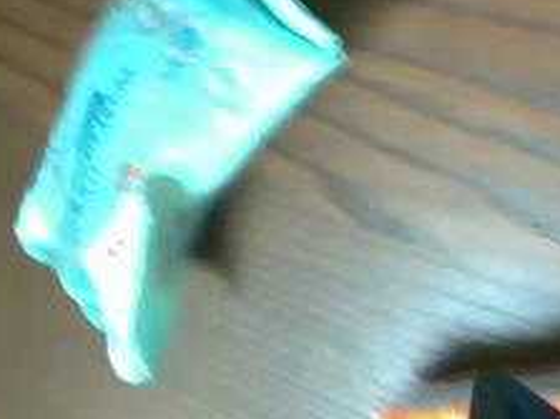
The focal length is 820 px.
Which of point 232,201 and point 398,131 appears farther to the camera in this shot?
point 232,201

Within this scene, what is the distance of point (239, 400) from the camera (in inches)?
10.40

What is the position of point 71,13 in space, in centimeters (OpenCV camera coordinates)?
(-7.1, -6.7, 27.0)

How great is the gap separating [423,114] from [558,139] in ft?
0.111

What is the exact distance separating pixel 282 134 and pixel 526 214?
0.071m

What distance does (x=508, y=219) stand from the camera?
0.210 m

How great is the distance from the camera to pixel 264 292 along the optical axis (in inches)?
9.90

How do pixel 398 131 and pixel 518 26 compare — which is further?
pixel 398 131

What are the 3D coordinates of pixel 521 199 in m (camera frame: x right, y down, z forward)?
(0.059, -0.003, 0.207)

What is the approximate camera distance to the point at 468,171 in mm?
212

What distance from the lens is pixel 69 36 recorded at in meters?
0.272

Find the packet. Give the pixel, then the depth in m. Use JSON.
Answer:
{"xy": [156, 119], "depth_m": 0.210}

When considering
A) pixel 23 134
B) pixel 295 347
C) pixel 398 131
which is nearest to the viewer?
pixel 398 131

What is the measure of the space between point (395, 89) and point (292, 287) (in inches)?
2.65

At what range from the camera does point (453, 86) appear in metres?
0.210

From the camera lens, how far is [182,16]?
0.207 m

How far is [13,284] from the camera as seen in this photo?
31.1cm

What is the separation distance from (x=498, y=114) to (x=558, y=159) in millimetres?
18
